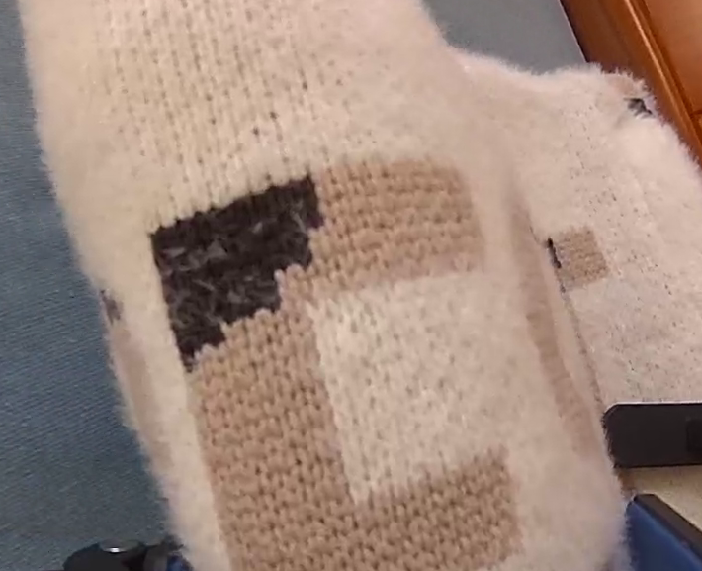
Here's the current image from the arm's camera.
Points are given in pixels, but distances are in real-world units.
Point (11, 176) and point (244, 561) are nineteen centimetres apart.
Looking through the camera, point (244, 561) is about eleven centimetres away.
From the camera's viewpoint, the farther of point (127, 493) and point (614, 16) is point (614, 16).
Out of point (607, 40) and point (75, 338), the one further from the camera is point (607, 40).
From the viewpoint, point (11, 176) is farther than point (199, 231) by approximately thirteen centimetres.
The real-world distance between point (127, 493) and point (199, 231) is approximately sixteen centimetres.
